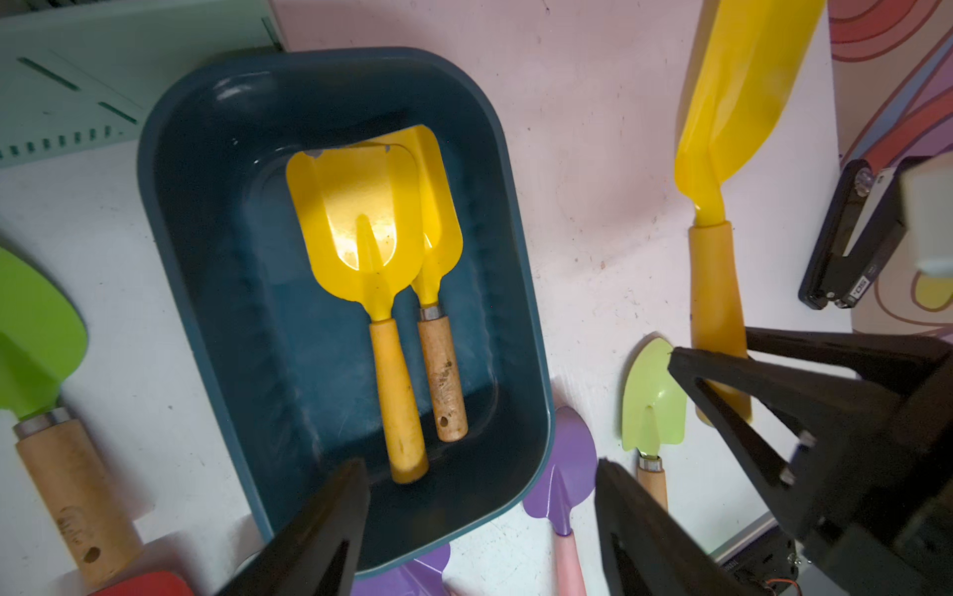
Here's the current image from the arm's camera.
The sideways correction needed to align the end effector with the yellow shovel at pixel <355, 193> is 2.8 in left.
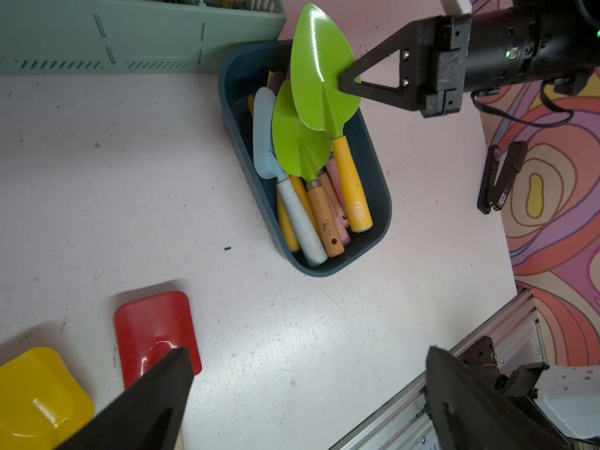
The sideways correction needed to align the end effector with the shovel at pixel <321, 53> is 0.6 in right.
